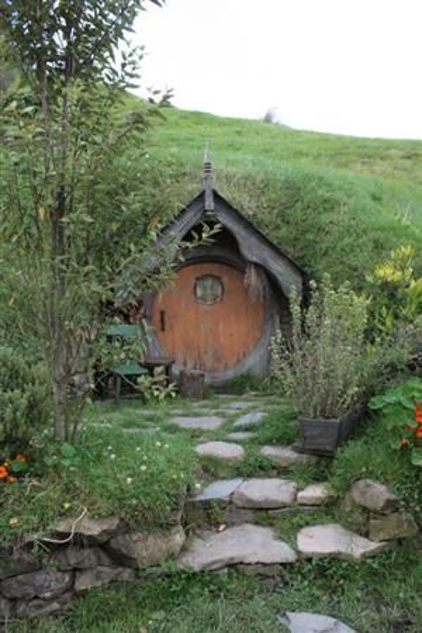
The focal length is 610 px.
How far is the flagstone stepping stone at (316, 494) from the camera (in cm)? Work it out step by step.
Endpoints: (296, 498), (335, 493)
Actual span ≈ 27.8 cm
Span in pixels = √((335 - 296)² + (498 - 493)²) = 39 px
Depth = focal length × actual span / span in pixels = 610 × 27.8 / 39 = 434.8 cm
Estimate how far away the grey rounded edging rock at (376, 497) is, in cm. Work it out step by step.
Endpoints: (351, 485), (395, 506)
Actual span ≈ 31.5 cm
Span in pixels = √((395 - 351)² + (506 - 485)²) = 49 px
Depth = focal length × actual span / span in pixels = 610 × 31.5 / 49 = 392.1 cm
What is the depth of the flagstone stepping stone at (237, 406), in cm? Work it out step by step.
Endpoints: (227, 405), (251, 404)
Actual span ≈ 25.9 cm
Span in pixels = √((251 - 227)² + (405 - 404)²) = 24 px
Depth = focal length × actual span / span in pixels = 610 × 25.9 / 24 = 658.3 cm
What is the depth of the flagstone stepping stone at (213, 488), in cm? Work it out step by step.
Endpoints: (190, 500), (242, 478)
Actual span ≈ 40.2 cm
Span in pixels = √((242 - 190)² + (500 - 478)²) = 56 px
Depth = focal length × actual span / span in pixels = 610 × 40.2 / 56 = 437.9 cm
